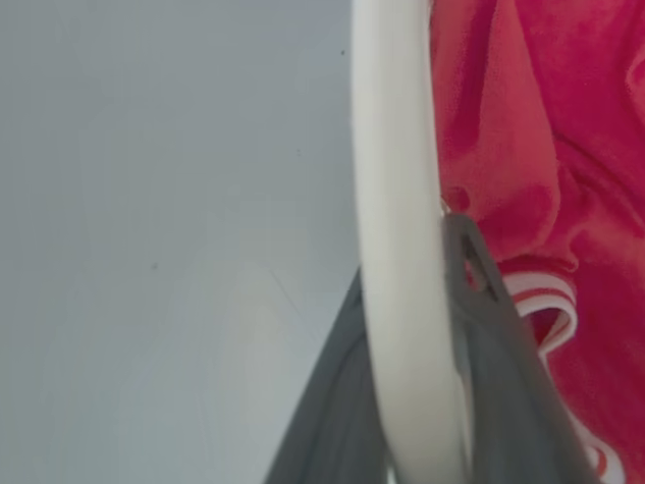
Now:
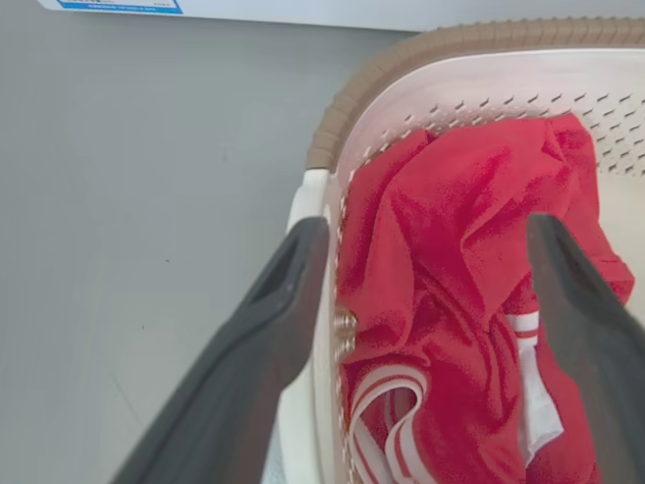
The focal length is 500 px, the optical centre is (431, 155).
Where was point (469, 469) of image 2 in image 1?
[641, 415]
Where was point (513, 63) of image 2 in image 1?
out of view
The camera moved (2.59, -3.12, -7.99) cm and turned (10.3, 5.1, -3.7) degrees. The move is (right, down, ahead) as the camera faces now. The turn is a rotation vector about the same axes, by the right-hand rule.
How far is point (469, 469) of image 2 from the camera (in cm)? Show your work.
Match in image 1: (641, 415)
Lens distortion: small
With the camera's turn undone = (641, 415) rotated by (-10.3, -5.1, 3.7) degrees = (591, 544)
Shift in x = 591 - 469 = 122 px
Pixels from centre = 591 - 431 = 160 px
Depth = (focal length * move right - pixels from centre * move ahead) / shift = (500 * 2.59 - 160 * (-7.99)) / 122 = (1295 - (-1278.4)) / 122 = 2573.4 / 122 = 21.1 cm
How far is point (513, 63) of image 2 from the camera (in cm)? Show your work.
Match in image 1: out of view, so can't triangulate
Depth by eye: about 20.1 cm
